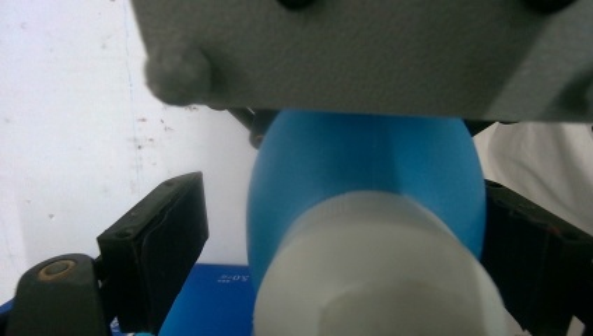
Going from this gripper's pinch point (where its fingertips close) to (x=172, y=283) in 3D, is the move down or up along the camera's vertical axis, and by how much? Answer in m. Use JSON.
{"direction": "down", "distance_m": 0.024}

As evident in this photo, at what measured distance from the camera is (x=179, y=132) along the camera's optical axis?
1.128 ft

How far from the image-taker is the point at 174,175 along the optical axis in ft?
1.164

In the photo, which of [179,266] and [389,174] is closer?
[389,174]

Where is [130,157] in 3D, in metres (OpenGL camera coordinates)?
(-0.193, 0.013, -0.352)

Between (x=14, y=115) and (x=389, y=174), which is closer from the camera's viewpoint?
(x=389, y=174)

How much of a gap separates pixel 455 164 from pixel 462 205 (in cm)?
1.0

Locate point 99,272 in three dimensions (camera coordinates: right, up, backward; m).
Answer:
(-0.045, -0.024, -0.069)

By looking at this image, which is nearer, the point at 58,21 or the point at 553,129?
the point at 58,21

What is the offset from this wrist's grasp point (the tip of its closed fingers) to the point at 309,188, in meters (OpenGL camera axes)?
(-0.007, 0.003, 0.045)

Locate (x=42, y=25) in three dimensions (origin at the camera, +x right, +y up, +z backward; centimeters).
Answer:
(-27.3, 15.3, -32.4)

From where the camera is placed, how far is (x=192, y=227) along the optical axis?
9.5 centimetres

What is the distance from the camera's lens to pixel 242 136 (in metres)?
0.342

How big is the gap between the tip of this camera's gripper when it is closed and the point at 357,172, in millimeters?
48

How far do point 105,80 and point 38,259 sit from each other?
0.822ft

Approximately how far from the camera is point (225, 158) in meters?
0.348

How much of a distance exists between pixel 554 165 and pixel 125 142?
1.644 ft

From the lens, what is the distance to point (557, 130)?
0.344 m

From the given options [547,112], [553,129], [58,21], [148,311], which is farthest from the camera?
[553,129]

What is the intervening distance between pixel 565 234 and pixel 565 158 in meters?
0.371

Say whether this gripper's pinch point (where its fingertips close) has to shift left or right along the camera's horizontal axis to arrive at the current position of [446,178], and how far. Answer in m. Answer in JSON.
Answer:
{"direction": "right", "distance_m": 0.026}

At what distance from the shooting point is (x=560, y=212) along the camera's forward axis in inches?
14.22

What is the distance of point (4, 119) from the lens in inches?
13.71

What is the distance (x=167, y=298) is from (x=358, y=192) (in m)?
0.059

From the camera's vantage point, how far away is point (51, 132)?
349mm

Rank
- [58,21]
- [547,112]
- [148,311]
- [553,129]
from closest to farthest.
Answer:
1. [547,112]
2. [148,311]
3. [58,21]
4. [553,129]

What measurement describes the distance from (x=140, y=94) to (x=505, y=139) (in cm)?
44.6
